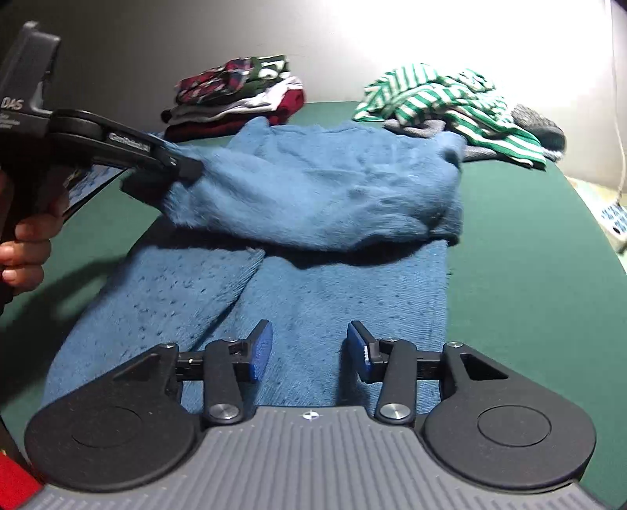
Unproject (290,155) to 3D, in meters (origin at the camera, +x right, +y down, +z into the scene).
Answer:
(-0.027, -0.130, 0.371)

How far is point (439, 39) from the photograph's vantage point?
1.489 feet

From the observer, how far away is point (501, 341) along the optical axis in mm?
146

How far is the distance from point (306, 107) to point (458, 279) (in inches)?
21.72

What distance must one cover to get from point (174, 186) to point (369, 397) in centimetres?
20.2

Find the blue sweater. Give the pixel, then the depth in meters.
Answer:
(314, 188), 0.252 meters

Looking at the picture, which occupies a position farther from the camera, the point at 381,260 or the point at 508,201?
the point at 508,201

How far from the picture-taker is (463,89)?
0.342m

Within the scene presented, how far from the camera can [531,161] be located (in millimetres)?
304

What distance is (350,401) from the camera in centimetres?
13.5

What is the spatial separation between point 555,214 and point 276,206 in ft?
0.953

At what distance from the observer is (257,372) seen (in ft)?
0.300

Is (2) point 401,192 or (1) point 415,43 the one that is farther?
(1) point 415,43

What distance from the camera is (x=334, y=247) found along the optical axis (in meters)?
0.209

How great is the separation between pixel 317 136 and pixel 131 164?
0.313 meters

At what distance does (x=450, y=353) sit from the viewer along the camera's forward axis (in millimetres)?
82

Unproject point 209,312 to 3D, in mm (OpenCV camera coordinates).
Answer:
(-65, 38, 177)
